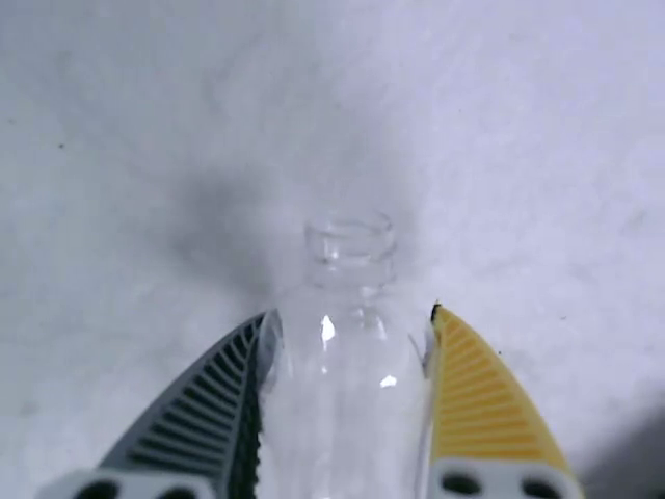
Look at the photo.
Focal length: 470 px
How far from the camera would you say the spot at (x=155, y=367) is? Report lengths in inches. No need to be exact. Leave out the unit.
5

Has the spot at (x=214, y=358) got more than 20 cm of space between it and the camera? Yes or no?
No

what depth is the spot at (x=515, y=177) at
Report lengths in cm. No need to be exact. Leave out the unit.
13

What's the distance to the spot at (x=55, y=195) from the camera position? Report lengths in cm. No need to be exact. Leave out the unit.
12

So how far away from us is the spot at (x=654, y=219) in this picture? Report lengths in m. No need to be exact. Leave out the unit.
0.14

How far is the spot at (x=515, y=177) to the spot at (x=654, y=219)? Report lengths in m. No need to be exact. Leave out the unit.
0.05

